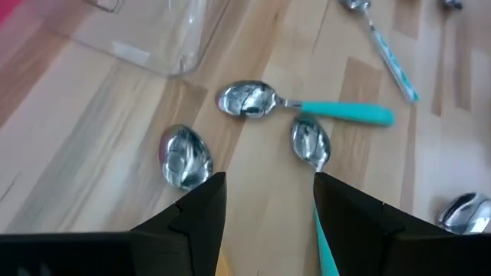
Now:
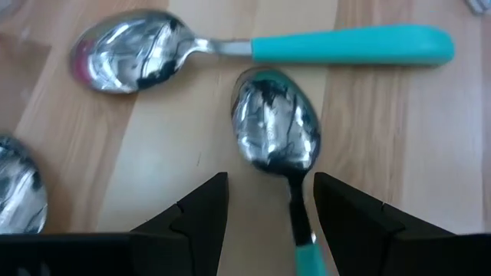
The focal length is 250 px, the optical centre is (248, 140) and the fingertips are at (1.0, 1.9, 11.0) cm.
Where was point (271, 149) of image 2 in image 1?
[309, 152]
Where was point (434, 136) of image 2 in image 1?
[381, 161]
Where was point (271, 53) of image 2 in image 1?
[310, 109]
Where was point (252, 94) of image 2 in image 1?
[298, 126]
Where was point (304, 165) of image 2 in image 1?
[322, 162]
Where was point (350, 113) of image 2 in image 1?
[343, 143]
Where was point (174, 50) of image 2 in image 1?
[265, 101]
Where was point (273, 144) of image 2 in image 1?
[308, 152]
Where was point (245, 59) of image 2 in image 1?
[297, 110]
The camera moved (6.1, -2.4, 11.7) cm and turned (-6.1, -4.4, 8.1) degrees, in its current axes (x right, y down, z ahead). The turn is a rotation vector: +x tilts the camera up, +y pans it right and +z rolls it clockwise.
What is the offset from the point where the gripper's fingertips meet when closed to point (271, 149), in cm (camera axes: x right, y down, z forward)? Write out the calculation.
Match in image 1: (309, 152)
Lens distortion: small
Without the rotation = (309, 152) rotated by (6.1, 4.4, -8.1) degrees = (329, 115)
Shift in x = 329 - 271 = 58 px
Pixels from centre = 329 - 248 = 81 px
Depth = (focal length · move right - pixels from centre · move ahead) / shift = (250 · 6.1 - 81 · 11.7) / 58 = (1525 - 947.7) / 58 = 577.3 / 58 = 10.0 cm
Right of the camera = (x - centre x) · depth / focal length = (271 - 248) · 10.0 / 250 = 0.9 cm
Down from the camera = (y - centre y) · depth / focal length = (149 - 140) · 10.0 / 250 = 0.4 cm
Offset = (right, down, depth) - fingertips = (0.9, 0.4, 10.0) - (1.0, 1.9, 11.0) = (-0.1, -1.5, -1.0) cm
Between the fingers? no
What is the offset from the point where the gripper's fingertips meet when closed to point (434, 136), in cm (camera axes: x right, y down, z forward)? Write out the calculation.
Match in image 1: (381, 161)
Lens distortion: small
Without the rotation = (381, 161) rotated by (6.1, 4.4, -8.1) degrees = (407, 114)
Shift in x = 407 - 434 = -27 px
Pixels from centre = 407 - 248 = 159 px
Depth = (focal length · move right - pixels from centre · move ahead) / shift = (250 · 6.1 - 159 · 11.7) / (-27) = (1525 - 1860.3) / (-27) = -335.3 / (-27) = 12.4 cm
Right of the camera = (x - centre x) · depth / focal length = (434 - 248) · 12.4 / 250 = 9.2 cm
Down from the camera = (y - centre y) · depth / focal length = (136 - 140) · 12.4 / 250 = -0.2 cm
Offset = (right, down, depth) - fingertips = (9.2, -0.2, 12.4) - (1.0, 1.9, 11.0) = (8.2, -2.1, 1.4) cm
Between the fingers? no
